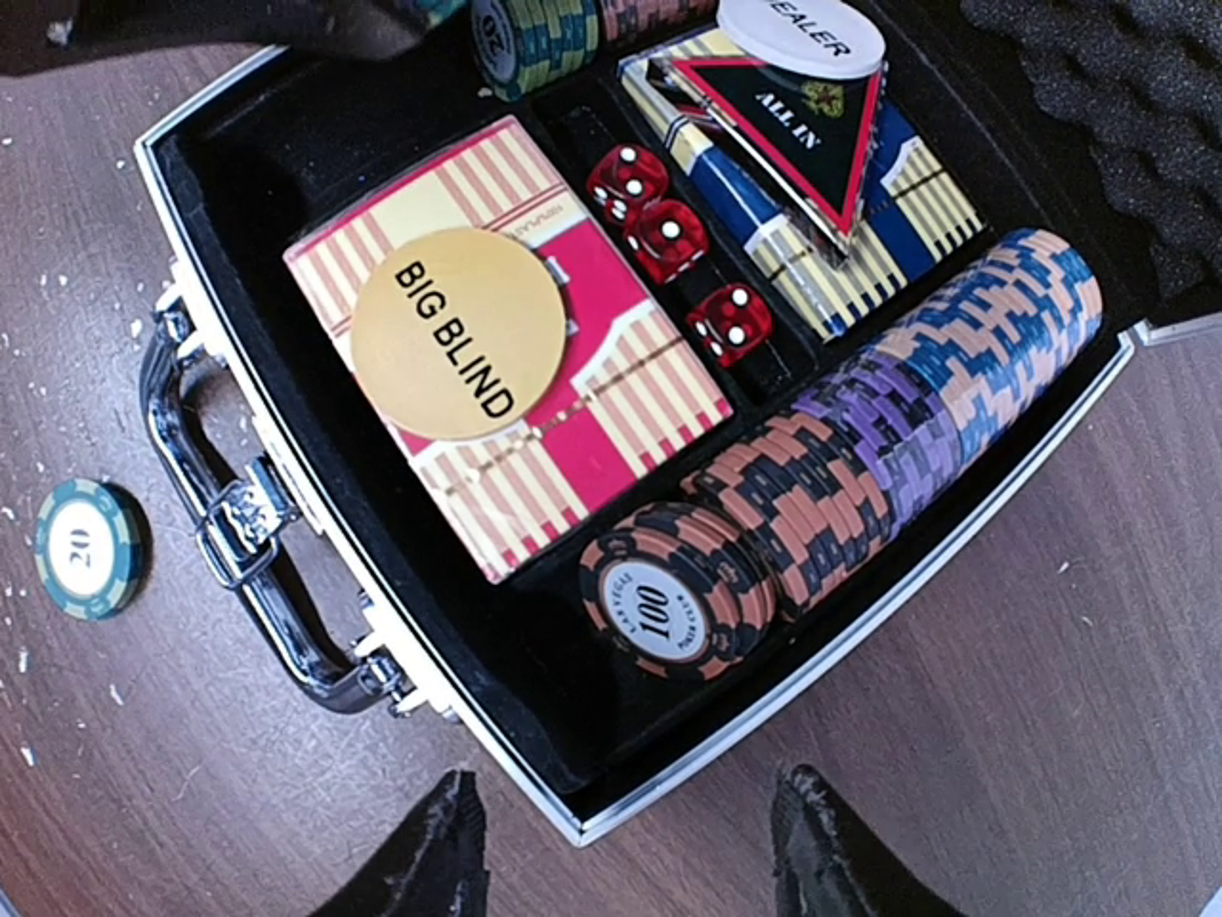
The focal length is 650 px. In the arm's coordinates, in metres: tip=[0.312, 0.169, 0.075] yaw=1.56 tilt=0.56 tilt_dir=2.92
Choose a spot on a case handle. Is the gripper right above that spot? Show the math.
Case handle: at (239, 516)
Spot straight below the gripper: (605, 728)
Offset right in the image ≈ -0.083 m
Offset up in the image ≈ 0.046 m
Image right, in the arm's axes = (cos(yaw), sin(yaw)) = (cos(1.56), sin(1.56)) = (0.011, 1.000)
Image up, in the arm's axes = (-sin(yaw), cos(yaw)) = (-1.000, 0.011)
Move = offset right × image right + offset up × image up = -0.083 × (0.011, 1.000) + 0.046 × (-1.000, 0.011) = (-0.047, -0.082) m
Goal = tip + move = (0.312, 0.169) + (-0.047, -0.082) = (0.265, 0.087) m
Distance to move = √((-0.047)² + (-0.082)²) = 0.095 m
Lined up (within 0.02 m)? 0.095 ≥ 0.02, so no
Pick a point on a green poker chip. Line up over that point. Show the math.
Green poker chip: at (86, 543)
Spot straight below the gripper: (605, 728)
Offset right in the image ≈ -0.143 m
Offset up in the image ≈ 0.037 m
Image right, in the arm's axes = (cos(yaw), sin(yaw)) = (cos(1.56), sin(1.56)) = (0.011, 1.000)
Image up, in the arm's axes = (-sin(yaw), cos(yaw)) = (-1.000, 0.011)
Move = offset right × image right + offset up × image up = -0.143 × (0.011, 1.000) + 0.037 × (-1.000, 0.011) = (-0.039, -0.143) m
Goal = tip + move = (0.312, 0.169) + (-0.039, -0.143) = (0.273, 0.026) m
Distance to move = √((-0.039)² + (-0.143)²) = 0.148 m
Lined up before moving (within 0.02 m)? 0.148 ≥ 0.02, so no
